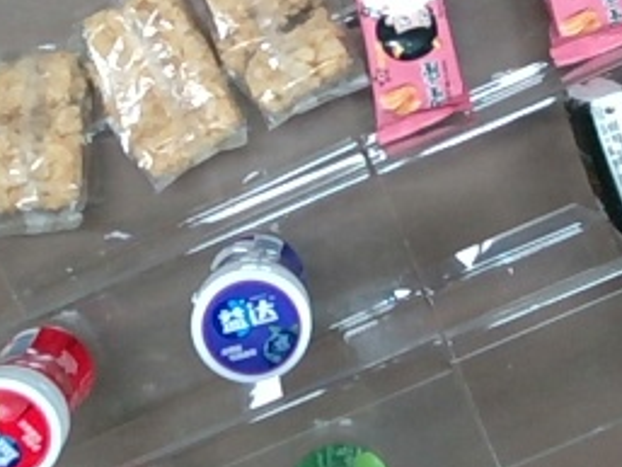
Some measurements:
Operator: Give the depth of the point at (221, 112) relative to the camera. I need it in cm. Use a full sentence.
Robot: The point at (221, 112) appears at a camera distance of 52.6 centimetres.
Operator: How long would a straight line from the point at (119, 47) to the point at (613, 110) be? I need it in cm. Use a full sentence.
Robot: The direct distance between the point at (119, 47) and the point at (613, 110) works out to 28.2 centimetres.
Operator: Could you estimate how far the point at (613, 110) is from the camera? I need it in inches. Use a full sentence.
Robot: The estimated depth of the point at (613, 110) from the camera is 17.2 inches.
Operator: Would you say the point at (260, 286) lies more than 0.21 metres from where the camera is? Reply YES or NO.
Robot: YES
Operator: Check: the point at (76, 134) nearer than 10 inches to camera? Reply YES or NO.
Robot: NO
